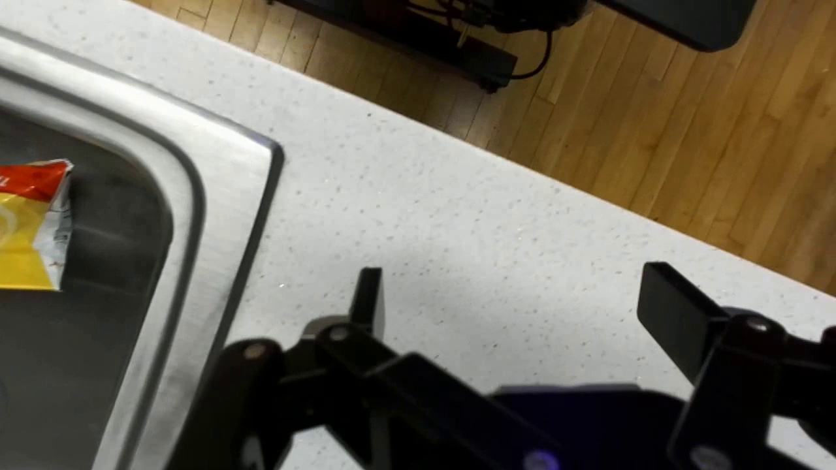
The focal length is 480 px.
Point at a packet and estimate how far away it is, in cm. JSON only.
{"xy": [36, 227], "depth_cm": 27.9}
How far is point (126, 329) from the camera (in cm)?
30.1
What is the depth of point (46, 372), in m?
0.301
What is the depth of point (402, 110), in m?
1.138
